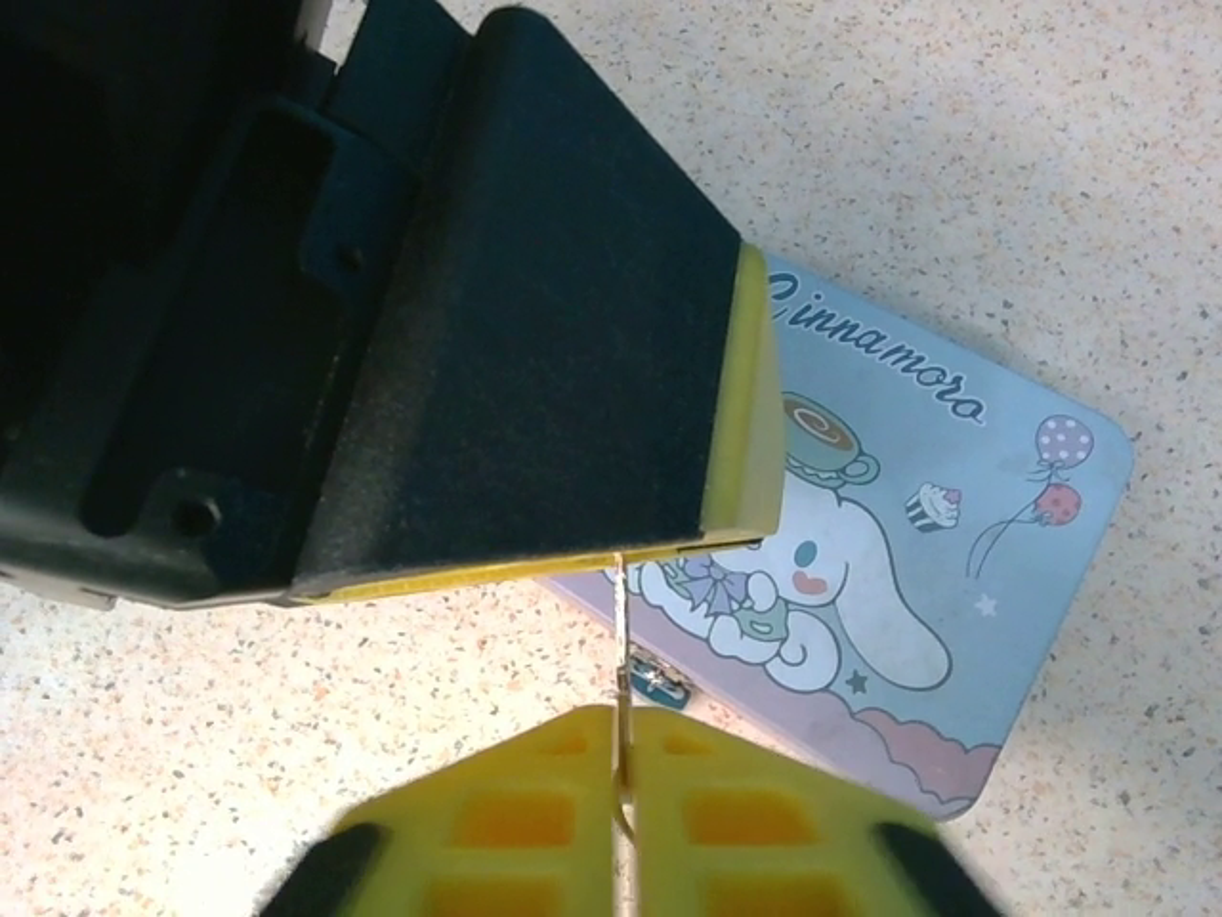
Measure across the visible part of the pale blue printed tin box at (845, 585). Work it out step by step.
Real size ≈ 12.8 cm
Edges: (775, 731), (961, 348)
Apparent size = sqrt((961 - 775)^2 + (731 - 348)^2) = 426 px
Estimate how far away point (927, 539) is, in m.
0.210
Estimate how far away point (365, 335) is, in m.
0.068
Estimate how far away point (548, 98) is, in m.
0.071
